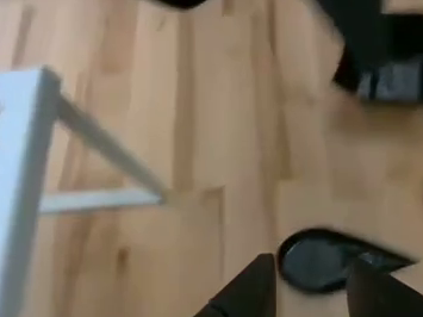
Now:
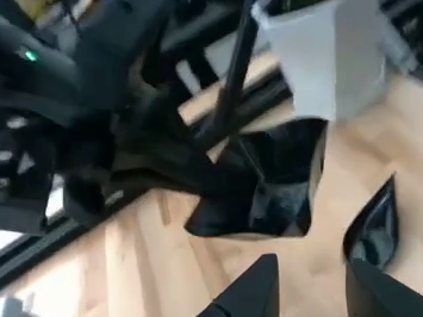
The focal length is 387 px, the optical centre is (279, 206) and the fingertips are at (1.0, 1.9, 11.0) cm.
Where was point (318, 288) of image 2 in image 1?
[388, 199]
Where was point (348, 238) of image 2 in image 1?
out of view
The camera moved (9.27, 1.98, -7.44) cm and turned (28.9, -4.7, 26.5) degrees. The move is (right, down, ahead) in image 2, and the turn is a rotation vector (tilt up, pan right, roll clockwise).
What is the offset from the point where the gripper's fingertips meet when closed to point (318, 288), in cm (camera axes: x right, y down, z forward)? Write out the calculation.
Same point in image 1: (388, 199)
Lens distortion: small
Without the rotation = (388, 199) rotated by (-28.9, 4.7, -26.5) degrees = (466, 339)
Parallax in x = 466 - 318 = 148 px
Pixels from centre = 466 - 279 = 187 px
Depth = (focal length * move right - pixels from centre * move ahead) / parallax = (387 * 9.27 - 187 * (-7.44)) / 148 = (3587.49 - (-1391.28)) / 148 = 4978.77 / 148 = 33.6 cm
Right of the camera = (x - centre x) * depth / focal length = (318 - 279) * 33.6 / 387 = 3.4 cm
Down from the camera = (y - centre y) * depth / focal length = (288 - 206) * 33.6 / 387 = 7.1 cm
From the fingertips = (right, down, depth) - fingertips = (3.4, 7.1, 33.6) - (1.0, 1.9, 11.0) = (2.4, 5.2, 22.6) cm
Between the fingers? no
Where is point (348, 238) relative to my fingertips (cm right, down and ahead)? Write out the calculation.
Same point in image 1: out of view, so can't triangulate
Depth by eye ~ 35.2 cm
Right of the camera = (x - centre x) * depth / focal length = (348 - 279) * 35.2 / 387 = 6.3 cm
Down from the camera = (y - centre y) * depth / focal length = (238 - 206) * 35.2 / 387 = 2.9 cm
From the fingertips = (right, down, depth) - fingertips = (6.3, 2.9, 35.2) - (1.0, 1.9, 11.0) = (5.3, 1.0, 24.2) cm
Between the fingers? no
